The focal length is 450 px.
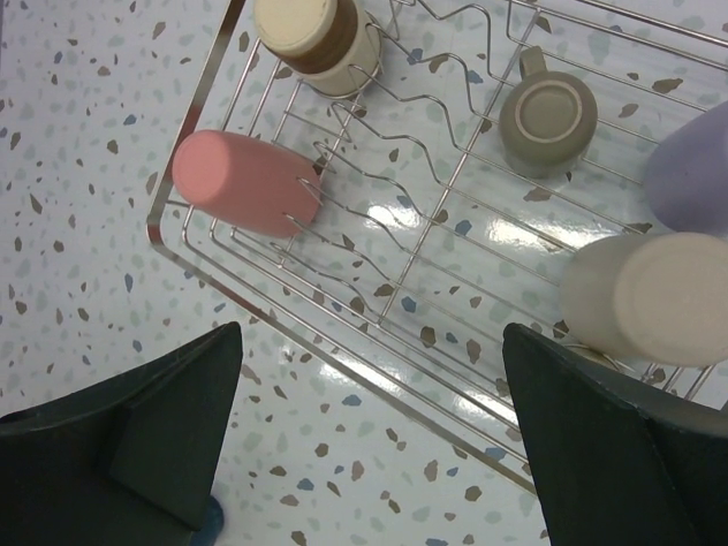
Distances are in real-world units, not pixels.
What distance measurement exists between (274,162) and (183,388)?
26.3 cm

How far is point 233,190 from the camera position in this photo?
31.6 centimetres

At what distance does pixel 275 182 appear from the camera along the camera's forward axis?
343 mm

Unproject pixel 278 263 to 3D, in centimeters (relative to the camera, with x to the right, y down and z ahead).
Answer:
(-8.5, -1.0, 45.1)

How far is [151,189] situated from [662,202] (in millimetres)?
486

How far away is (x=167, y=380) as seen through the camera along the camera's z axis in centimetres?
9.9

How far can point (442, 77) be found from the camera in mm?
388

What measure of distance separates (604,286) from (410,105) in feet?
0.814

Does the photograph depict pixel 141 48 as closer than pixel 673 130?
No

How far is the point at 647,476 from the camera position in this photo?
6.6 centimetres

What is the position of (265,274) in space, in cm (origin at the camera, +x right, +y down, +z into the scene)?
(-9.8, 0.2, 45.5)

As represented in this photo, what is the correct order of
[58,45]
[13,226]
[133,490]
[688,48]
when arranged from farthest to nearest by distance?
[13,226], [58,45], [688,48], [133,490]

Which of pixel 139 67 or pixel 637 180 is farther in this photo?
pixel 139 67

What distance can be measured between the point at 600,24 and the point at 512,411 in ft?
1.029

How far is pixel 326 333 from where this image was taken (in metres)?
0.433

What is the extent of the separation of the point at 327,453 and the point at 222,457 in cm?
12.6

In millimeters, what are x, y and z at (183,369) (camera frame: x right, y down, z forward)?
(-43, 23, 107)

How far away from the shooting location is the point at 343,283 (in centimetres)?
42.3

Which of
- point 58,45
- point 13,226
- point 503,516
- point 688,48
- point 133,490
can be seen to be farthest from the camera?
point 13,226

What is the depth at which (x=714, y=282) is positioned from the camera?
19.1 centimetres

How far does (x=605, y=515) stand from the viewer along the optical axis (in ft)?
0.259

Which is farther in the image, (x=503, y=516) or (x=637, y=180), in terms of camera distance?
(x=503, y=516)

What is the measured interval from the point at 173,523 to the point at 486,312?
313mm
